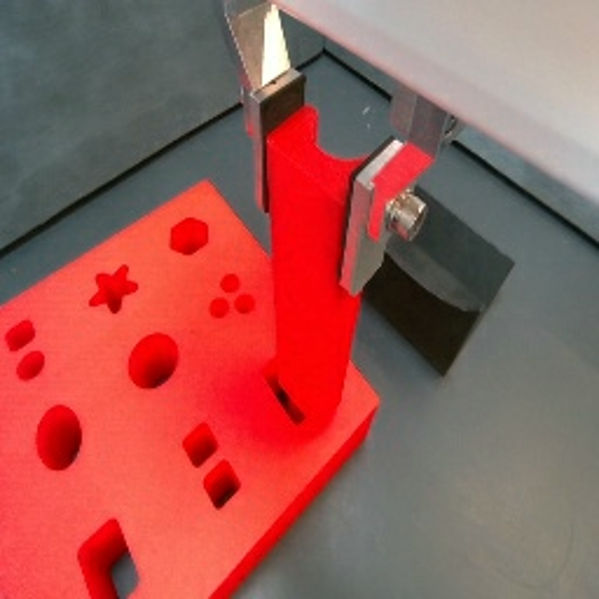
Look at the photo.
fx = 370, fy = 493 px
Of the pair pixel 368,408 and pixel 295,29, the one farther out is pixel 295,29.
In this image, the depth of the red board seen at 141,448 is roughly 0.234 metres.
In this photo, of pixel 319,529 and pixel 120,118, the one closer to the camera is pixel 319,529.
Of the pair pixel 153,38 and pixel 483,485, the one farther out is pixel 153,38.
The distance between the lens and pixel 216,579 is 0.203 metres.
